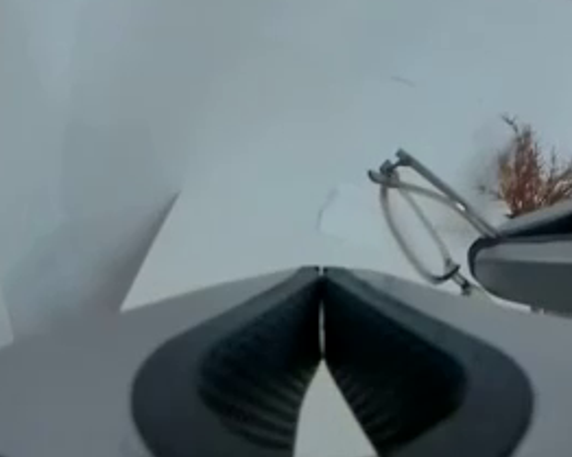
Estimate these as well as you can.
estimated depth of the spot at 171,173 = 571 mm
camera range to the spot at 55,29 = 384 mm
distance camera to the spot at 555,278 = 119 mm
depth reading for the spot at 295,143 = 552 mm
